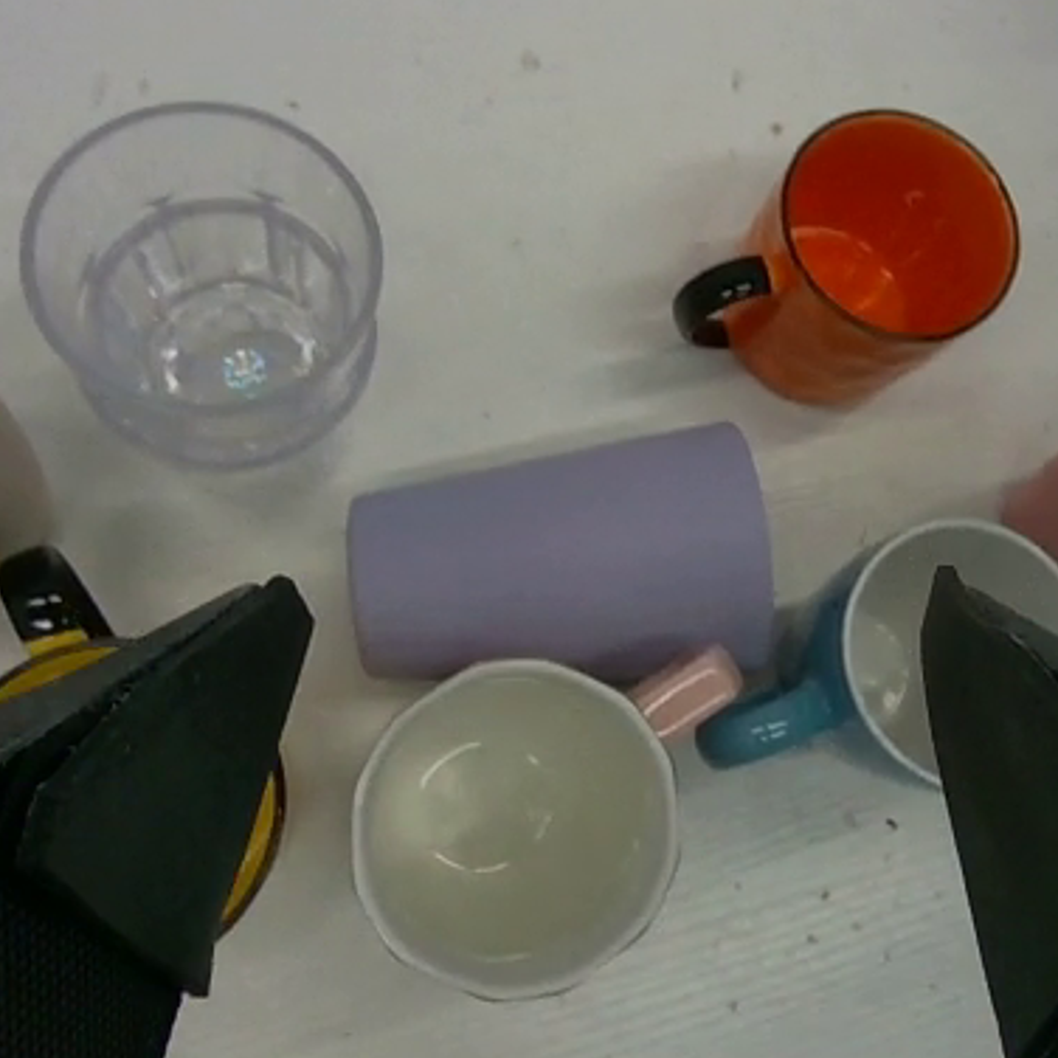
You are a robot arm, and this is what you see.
Input: Measured side to side, is the orange mug at (879, 249) larger than 7.3cm? Write 1 for yes and 0 for no.
Output: 1
Input: From the camera, how far is the yellow cup at (54, 614)?
Output: approximately 29.4cm
